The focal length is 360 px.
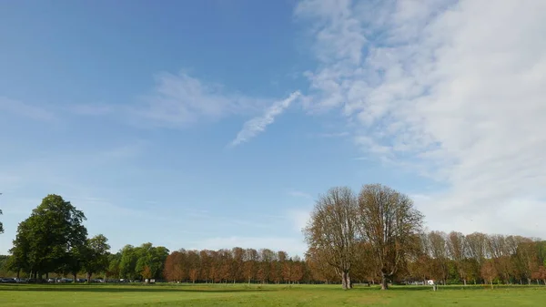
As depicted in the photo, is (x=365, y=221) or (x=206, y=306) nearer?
(x=206, y=306)

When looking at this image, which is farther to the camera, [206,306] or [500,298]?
[500,298]

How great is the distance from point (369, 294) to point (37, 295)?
4101 centimetres

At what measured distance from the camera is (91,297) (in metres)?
40.5

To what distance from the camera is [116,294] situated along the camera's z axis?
4922 cm

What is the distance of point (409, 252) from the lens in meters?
73.6

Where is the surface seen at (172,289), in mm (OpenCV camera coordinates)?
(-21971, 29626, 78438)

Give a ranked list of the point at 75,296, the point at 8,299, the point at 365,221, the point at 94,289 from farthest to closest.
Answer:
the point at 365,221 > the point at 94,289 > the point at 75,296 > the point at 8,299

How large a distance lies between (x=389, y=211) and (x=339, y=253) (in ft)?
46.7

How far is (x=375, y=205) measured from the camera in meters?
78.1

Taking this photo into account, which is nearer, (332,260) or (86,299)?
(86,299)

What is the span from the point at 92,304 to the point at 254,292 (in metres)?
33.8

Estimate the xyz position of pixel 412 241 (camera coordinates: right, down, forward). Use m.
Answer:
(28.62, 18.09, 73.56)

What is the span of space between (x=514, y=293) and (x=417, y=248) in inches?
1109

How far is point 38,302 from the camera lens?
30.7 m

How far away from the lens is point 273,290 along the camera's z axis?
242 feet

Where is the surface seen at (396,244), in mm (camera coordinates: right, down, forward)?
(24860, 18347, 72375)

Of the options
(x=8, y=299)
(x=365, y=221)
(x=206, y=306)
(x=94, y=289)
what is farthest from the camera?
(x=365, y=221)

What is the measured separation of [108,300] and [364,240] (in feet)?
188

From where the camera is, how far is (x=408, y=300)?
37.0 m

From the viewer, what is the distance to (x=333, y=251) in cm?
7956

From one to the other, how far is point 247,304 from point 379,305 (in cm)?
1139

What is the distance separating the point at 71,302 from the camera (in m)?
31.3
